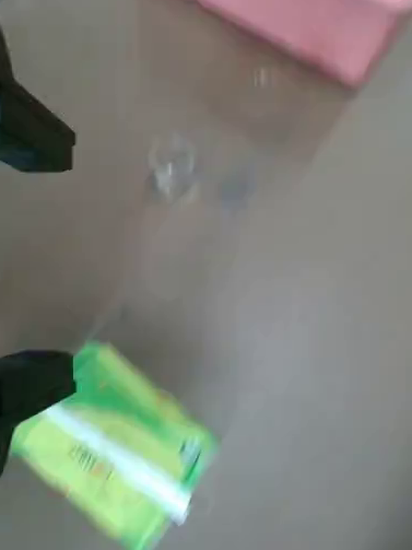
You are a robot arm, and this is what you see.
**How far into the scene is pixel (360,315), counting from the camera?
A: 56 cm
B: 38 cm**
B: 38 cm

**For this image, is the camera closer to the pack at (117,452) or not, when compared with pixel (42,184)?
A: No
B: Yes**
B: Yes

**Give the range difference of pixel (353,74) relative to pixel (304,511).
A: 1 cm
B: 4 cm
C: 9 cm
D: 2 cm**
C: 9 cm

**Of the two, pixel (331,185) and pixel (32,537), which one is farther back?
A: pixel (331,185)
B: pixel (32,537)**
A: pixel (331,185)

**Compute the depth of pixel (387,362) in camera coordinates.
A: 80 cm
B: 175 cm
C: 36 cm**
C: 36 cm

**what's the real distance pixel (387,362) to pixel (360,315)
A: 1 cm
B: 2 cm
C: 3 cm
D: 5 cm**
D: 5 cm

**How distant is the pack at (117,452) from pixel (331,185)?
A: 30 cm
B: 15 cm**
A: 30 cm

